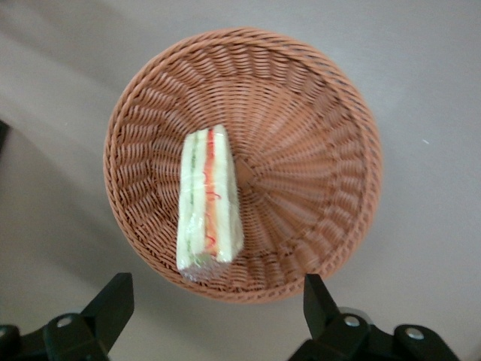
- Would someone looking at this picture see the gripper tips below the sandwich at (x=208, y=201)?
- Yes.
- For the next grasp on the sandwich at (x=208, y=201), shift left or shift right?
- Left.
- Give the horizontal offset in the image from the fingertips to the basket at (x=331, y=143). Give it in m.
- Right: 0.111 metres.
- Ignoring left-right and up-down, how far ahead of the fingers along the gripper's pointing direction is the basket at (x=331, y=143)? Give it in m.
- 0.173 metres.
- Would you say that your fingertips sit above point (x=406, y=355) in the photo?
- Yes.
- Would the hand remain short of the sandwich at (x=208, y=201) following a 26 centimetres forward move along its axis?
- No.
